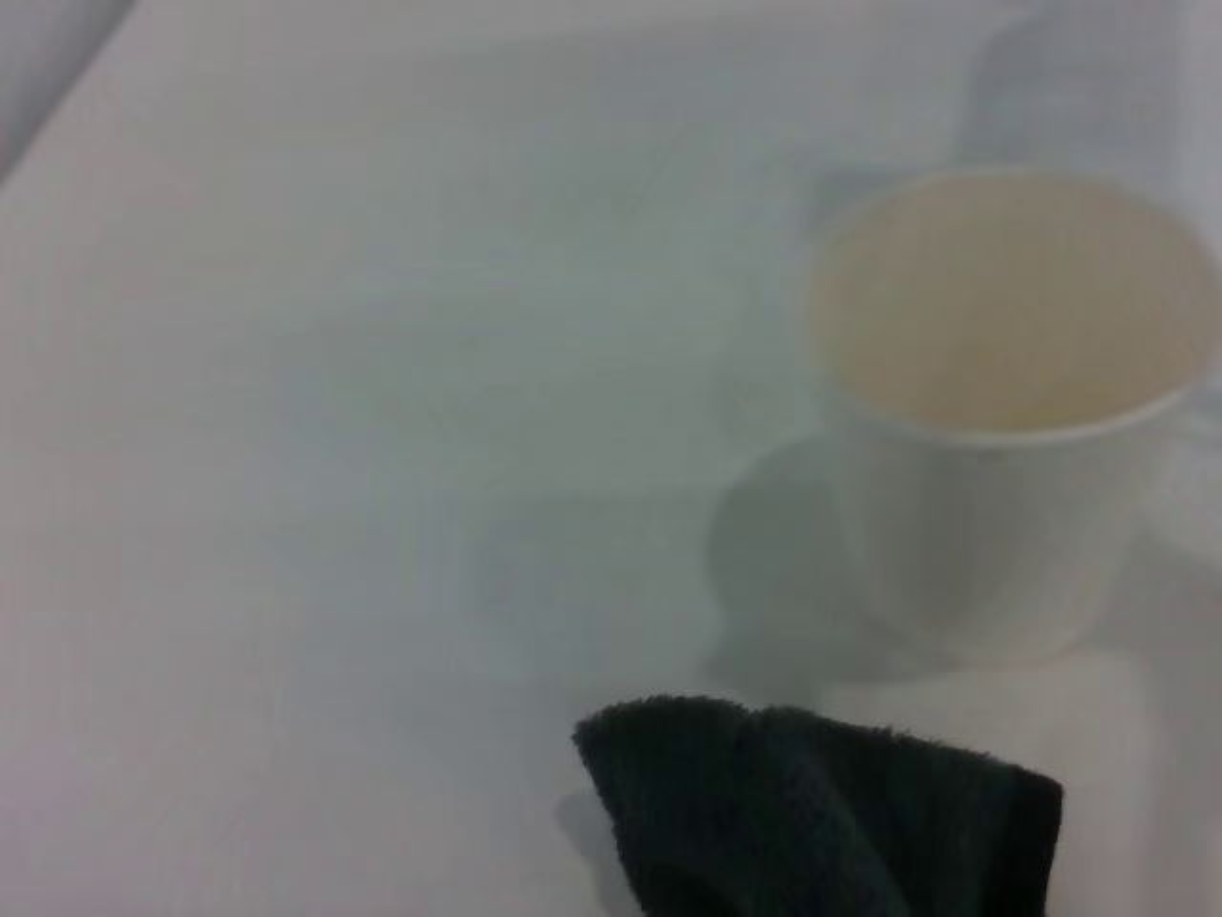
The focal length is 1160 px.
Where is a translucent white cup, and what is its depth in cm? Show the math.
Location: (1016, 323)
Opposite edges: (879, 615), (1073, 177)
Size in the image = √((1073 − 879)² + (615 − 177)²) = 479 px
Real size ≈ 9.9 cm
Depth = focal length × real size ÷ size in the image = 1160 × 9.9 ÷ 479 = 24.0 cm
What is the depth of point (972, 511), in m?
0.201
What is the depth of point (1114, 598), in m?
0.251
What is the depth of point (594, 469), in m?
0.301
